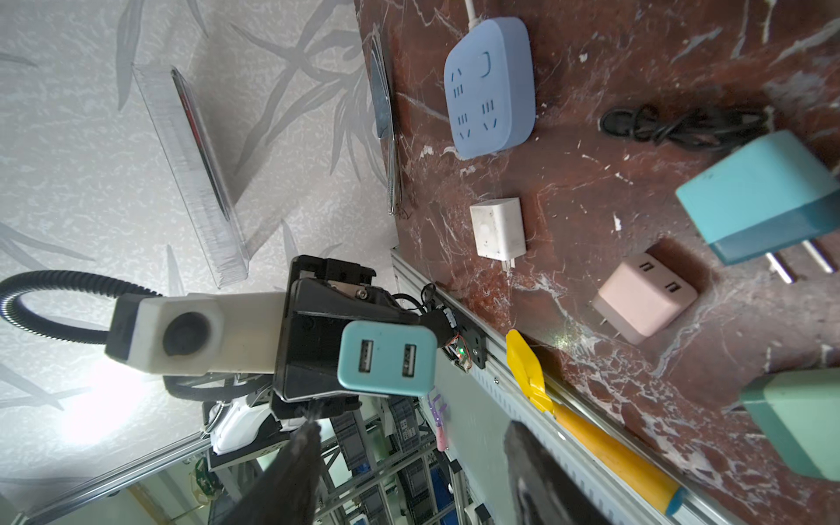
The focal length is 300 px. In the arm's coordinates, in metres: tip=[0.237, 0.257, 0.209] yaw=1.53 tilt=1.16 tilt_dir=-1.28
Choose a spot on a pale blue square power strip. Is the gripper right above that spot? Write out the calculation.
Pale blue square power strip: pixel (489, 87)
Where the gripper would land: (730, 265)
Gap right in the picture ≈ -0.200 m
Gap up in the picture ≈ 0.028 m
Picture right, in the arm's axes = (cos(yaw), sin(yaw)) = (cos(1.53), sin(1.53)) = (0.041, 0.999)
Picture up, in the arm's axes = (-sin(yaw), cos(yaw)) = (-0.999, 0.041)
Move = gap right × picture right + gap up × picture up = -0.200 × (0.041, 0.999) + 0.028 × (-0.999, 0.041) = (-0.036, -0.199) m
Goal = tip + move = (0.237, 0.257) + (-0.036, -0.199) = (0.201, 0.058) m
Distance to move = √((-0.036)² + (-0.199)²) = 0.202 m
Lined up (within 0.02 m)? 0.202 ≥ 0.02, so no
